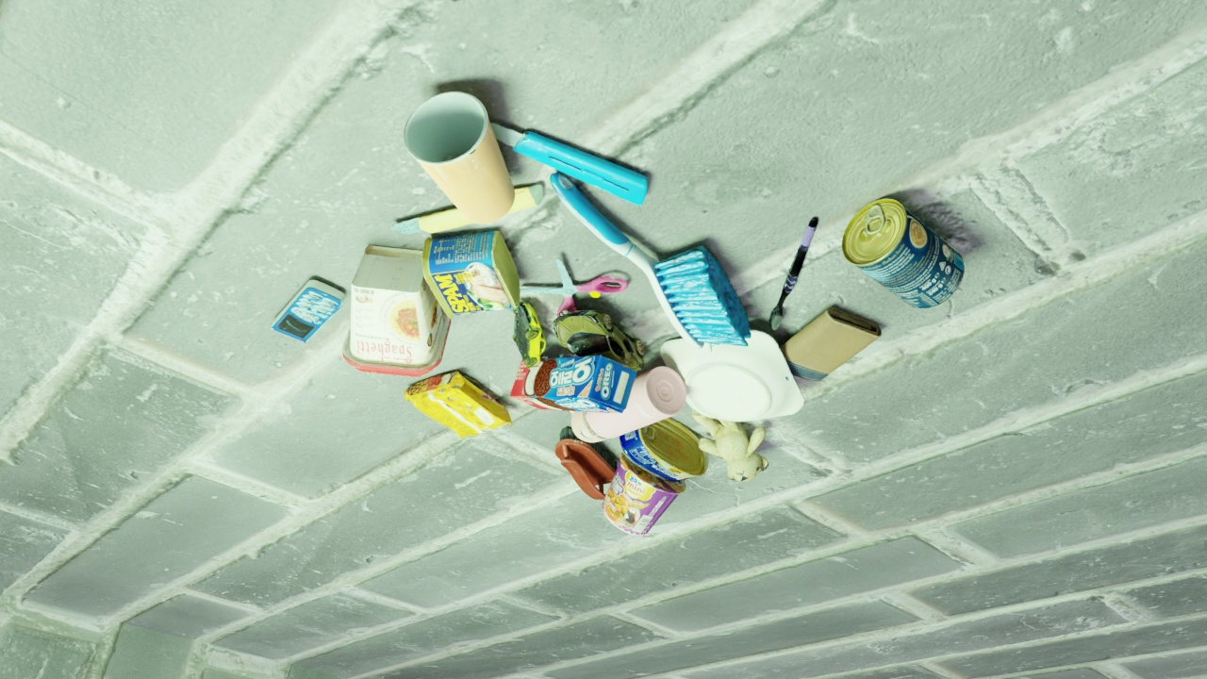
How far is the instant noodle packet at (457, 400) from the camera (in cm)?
123.5
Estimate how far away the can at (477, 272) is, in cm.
97.7
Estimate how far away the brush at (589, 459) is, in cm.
133.4
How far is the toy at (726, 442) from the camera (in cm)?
125.0
